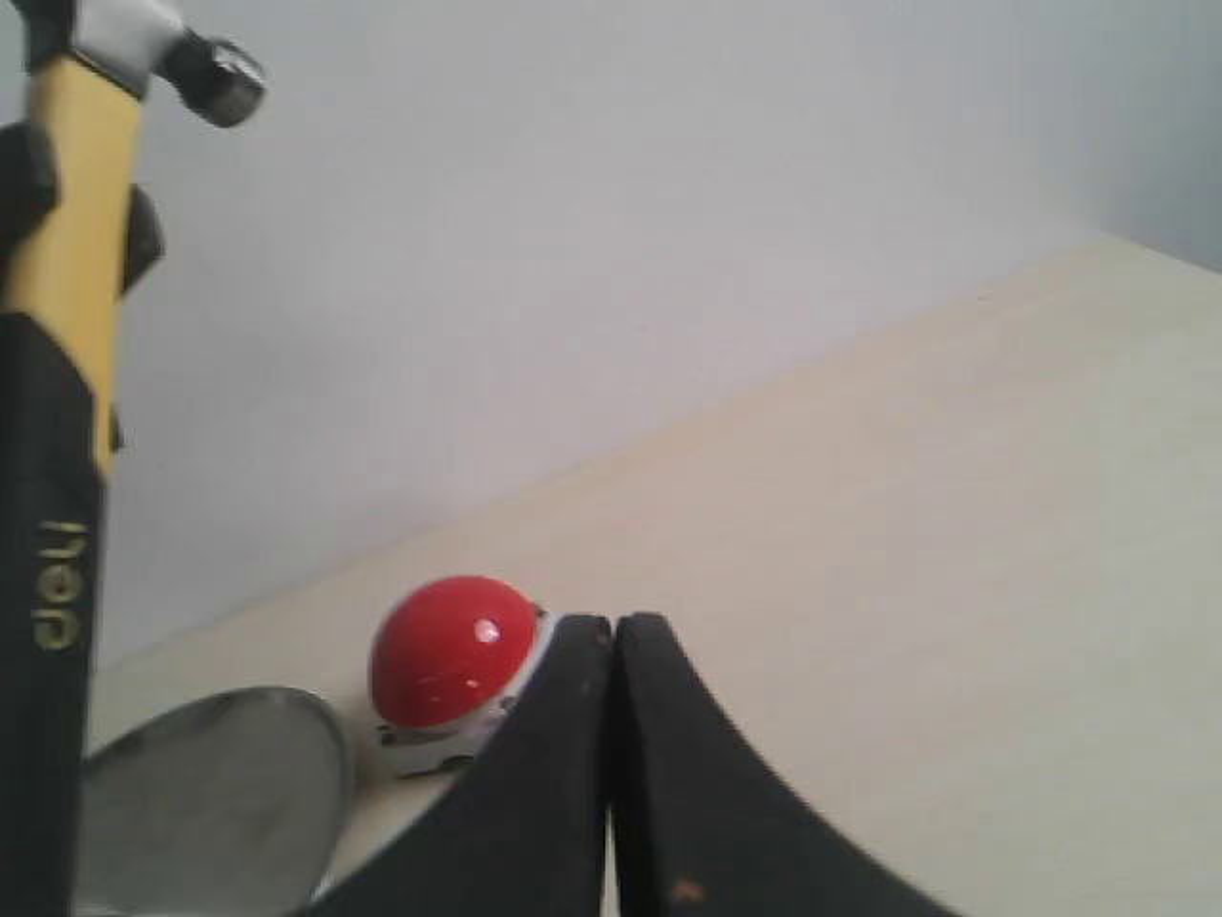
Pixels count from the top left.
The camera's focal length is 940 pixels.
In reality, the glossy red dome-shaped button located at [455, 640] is 6.8 centimetres wide.
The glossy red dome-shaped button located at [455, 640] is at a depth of 45.7 centimetres.
